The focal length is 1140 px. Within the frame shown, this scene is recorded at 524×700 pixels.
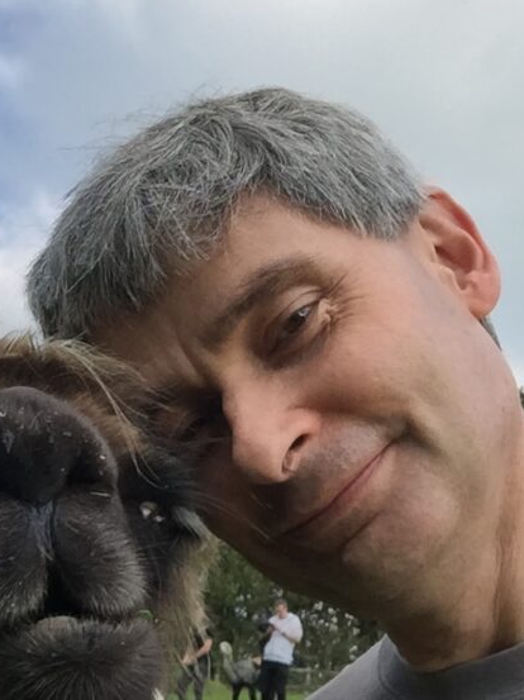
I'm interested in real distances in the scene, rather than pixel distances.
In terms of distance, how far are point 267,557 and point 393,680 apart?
0.35 m

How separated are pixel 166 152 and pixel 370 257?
0.48m

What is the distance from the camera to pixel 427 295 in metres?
2.20

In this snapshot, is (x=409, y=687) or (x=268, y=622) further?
(x=268, y=622)

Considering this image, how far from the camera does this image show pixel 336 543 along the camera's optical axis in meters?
2.07

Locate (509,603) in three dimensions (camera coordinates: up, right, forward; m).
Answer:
(-0.46, 0.45, 2.06)

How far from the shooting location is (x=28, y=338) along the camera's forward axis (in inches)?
98.6

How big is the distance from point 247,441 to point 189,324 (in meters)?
0.30

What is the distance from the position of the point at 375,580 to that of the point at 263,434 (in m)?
0.33

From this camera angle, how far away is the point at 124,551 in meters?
1.74

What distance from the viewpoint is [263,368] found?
85.2 inches

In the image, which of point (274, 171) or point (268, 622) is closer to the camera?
point (274, 171)

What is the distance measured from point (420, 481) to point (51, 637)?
71 cm

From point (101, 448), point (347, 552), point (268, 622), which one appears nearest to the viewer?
point (101, 448)

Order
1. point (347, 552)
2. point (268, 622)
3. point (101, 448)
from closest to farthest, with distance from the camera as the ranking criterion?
point (101, 448), point (347, 552), point (268, 622)

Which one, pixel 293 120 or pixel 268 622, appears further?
pixel 268 622

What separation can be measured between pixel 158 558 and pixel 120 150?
884mm

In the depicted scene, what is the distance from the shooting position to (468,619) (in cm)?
206

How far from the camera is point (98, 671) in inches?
67.4

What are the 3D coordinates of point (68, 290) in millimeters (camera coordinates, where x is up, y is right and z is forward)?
(127, -413, 2435)

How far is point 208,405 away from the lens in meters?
2.34

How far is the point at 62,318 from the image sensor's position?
2513 mm

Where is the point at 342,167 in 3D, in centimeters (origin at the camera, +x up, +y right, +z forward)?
(36, 16, 225)
